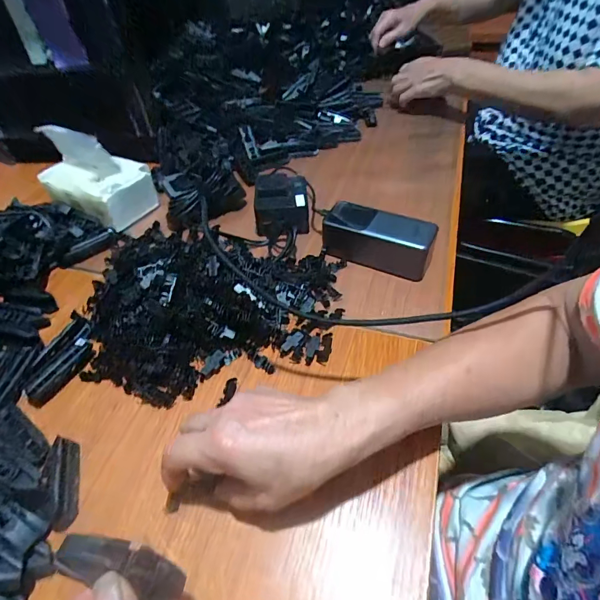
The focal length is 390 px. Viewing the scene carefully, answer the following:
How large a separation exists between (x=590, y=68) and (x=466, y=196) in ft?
0.924

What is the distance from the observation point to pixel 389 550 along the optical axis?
28.3cm

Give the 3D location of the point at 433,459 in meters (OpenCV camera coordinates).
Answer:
(0.109, 0.130, 0.320)

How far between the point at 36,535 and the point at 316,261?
35.1 centimetres

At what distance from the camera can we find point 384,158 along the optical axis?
653 millimetres

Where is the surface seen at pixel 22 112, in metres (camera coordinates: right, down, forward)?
(-0.478, -0.322, 0.675)

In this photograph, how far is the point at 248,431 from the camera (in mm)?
262

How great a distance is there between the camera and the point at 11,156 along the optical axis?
2.395 ft

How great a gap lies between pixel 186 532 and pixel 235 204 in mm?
429

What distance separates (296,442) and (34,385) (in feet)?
0.927

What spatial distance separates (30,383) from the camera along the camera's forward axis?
38.0cm

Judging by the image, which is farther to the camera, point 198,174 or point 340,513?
point 198,174

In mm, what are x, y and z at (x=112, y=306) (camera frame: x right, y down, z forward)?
(-203, 7, 426)

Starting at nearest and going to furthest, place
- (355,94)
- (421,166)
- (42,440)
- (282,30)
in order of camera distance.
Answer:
(42,440) → (421,166) → (355,94) → (282,30)

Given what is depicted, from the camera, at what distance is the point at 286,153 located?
27.11 inches

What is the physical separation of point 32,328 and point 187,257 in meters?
0.185

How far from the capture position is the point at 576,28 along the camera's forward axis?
65.3 centimetres

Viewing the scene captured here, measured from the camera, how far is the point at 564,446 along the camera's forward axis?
1.632 ft

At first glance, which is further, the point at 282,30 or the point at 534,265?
the point at 282,30

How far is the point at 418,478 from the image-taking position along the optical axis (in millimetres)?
314

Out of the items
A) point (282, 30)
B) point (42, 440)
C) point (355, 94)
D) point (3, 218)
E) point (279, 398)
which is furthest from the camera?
point (282, 30)

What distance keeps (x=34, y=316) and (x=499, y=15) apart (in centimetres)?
124.9
